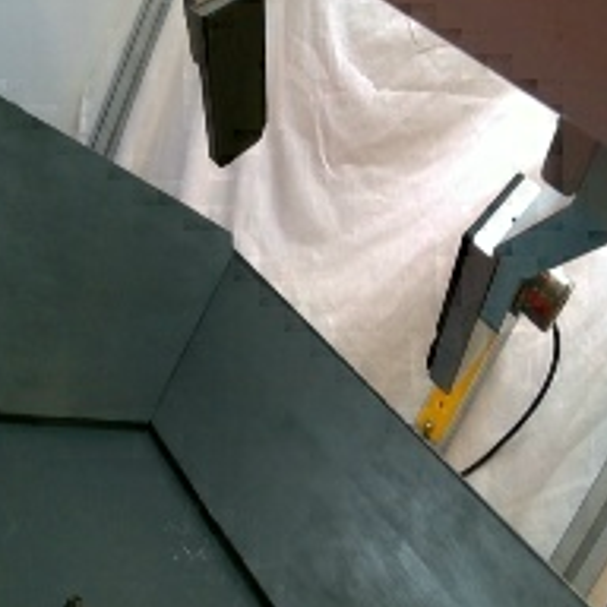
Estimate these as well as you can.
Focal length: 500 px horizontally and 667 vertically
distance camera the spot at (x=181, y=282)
582 mm

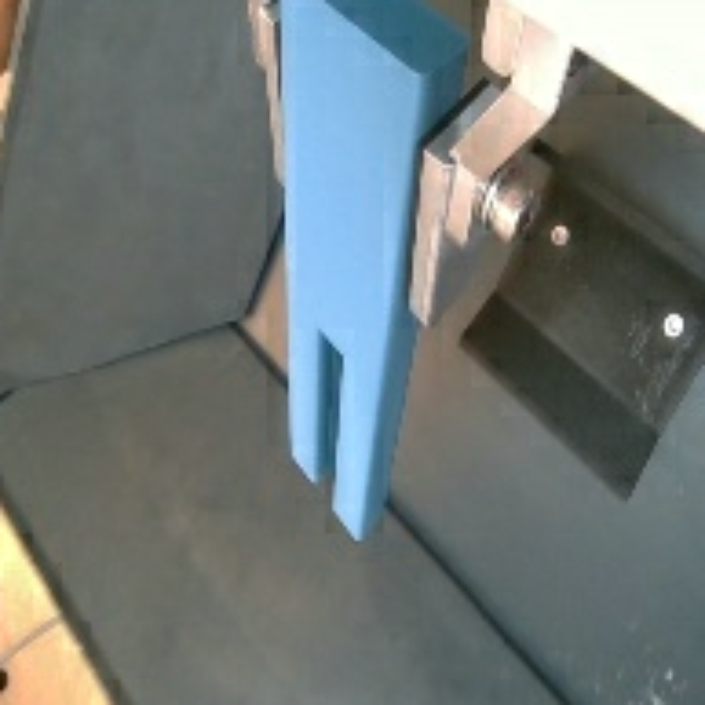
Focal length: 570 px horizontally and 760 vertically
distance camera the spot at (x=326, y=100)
118 mm

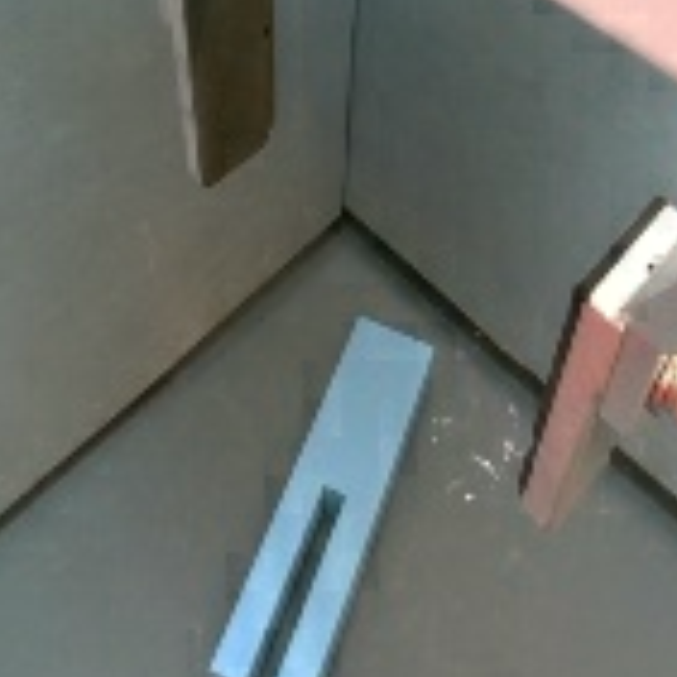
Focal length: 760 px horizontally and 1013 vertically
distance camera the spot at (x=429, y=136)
394 mm

